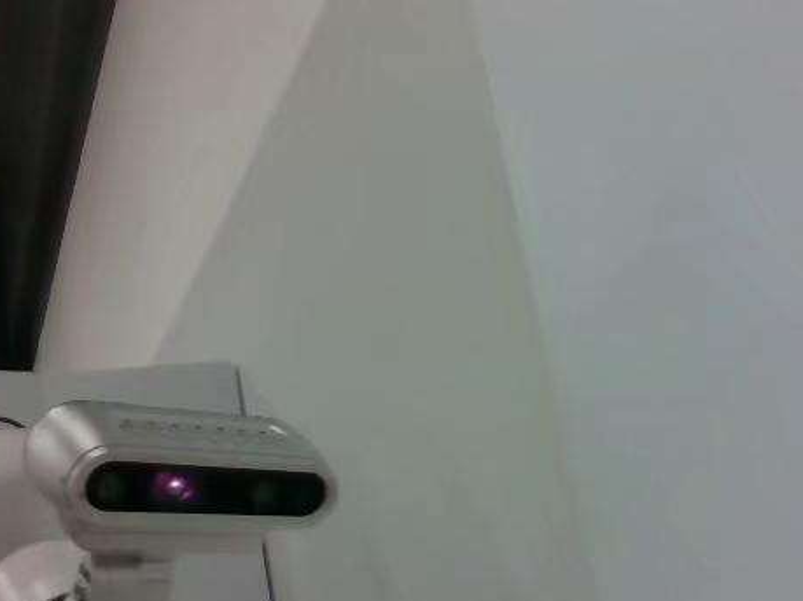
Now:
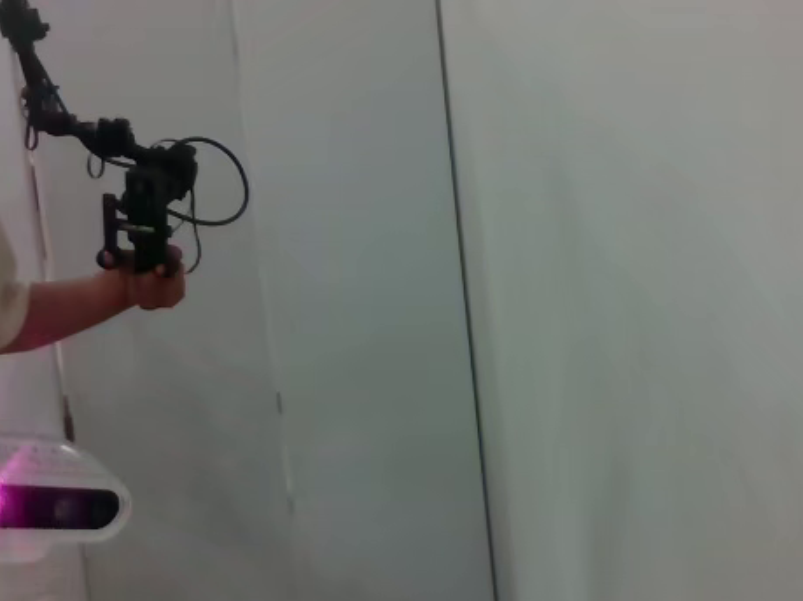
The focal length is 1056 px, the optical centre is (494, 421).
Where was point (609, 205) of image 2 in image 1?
[420, 573]
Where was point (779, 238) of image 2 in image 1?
[565, 586]
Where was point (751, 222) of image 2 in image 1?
[541, 575]
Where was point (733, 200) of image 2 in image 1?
[524, 558]
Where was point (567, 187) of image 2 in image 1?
[380, 561]
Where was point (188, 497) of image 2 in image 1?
out of view
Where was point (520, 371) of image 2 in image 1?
out of view
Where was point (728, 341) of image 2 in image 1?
out of view
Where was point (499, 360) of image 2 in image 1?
out of view
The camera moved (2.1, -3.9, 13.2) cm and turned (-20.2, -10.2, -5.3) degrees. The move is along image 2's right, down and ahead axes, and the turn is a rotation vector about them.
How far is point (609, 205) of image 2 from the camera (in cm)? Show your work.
Match in image 1: (420, 573)
Lens distortion: small
With the camera's turn undone = (420, 573) rotated by (20.2, 10.2, 5.3) degrees = (614, 197)
Shift in y = 197 - 205 = -8 px, too small to triangulate
Depth ≈ 125.4 cm
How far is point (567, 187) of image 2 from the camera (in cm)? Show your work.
Match in image 1: (380, 561)
Lens distortion: small
With the camera's turn undone = (380, 561) rotated by (20.2, 10.2, 5.3) degrees = (575, 181)
Shift in x = 575 - 567 = 8 px, too small to triangulate
Depth ≈ 138.4 cm
